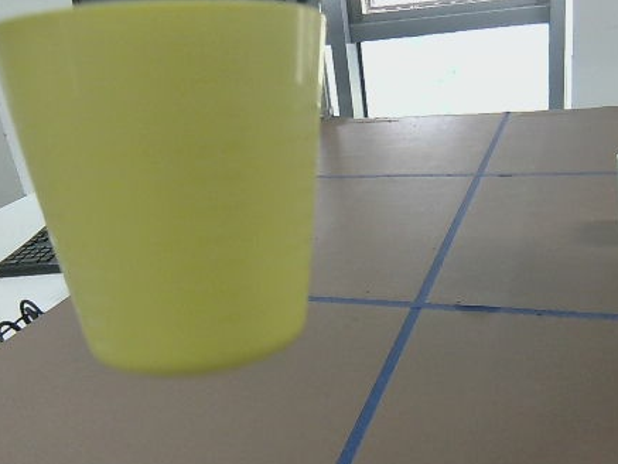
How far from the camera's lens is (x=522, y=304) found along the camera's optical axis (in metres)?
0.603

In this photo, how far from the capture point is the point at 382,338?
58.2 centimetres

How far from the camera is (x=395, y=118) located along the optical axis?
1357 millimetres

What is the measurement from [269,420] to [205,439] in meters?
0.049

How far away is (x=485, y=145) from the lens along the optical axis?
1.100m

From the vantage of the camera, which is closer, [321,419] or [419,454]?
[419,454]

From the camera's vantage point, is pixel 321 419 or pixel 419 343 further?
pixel 419 343

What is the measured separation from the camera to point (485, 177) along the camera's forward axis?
37.10 inches

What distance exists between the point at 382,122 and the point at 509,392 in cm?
91.4

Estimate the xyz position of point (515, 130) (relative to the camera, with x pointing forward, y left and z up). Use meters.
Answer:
(1.150, -0.361, 0.177)

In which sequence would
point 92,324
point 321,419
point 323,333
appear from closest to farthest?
point 92,324
point 321,419
point 323,333

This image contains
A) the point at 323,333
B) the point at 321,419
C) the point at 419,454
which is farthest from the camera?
the point at 323,333

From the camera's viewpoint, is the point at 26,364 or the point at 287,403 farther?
the point at 26,364

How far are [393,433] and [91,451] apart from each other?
0.745 feet

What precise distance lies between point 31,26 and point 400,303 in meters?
0.497

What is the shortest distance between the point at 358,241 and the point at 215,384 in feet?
0.994

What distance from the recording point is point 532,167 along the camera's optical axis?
3.155 feet

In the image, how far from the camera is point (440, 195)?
0.901 meters

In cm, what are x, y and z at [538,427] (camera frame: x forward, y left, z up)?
(44.5, -15.9, -13.6)

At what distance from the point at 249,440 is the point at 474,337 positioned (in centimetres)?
21.6

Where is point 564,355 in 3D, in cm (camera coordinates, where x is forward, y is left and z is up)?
(51.8, -20.6, -10.0)

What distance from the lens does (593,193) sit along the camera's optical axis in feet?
2.747

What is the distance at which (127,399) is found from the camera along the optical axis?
0.547 m
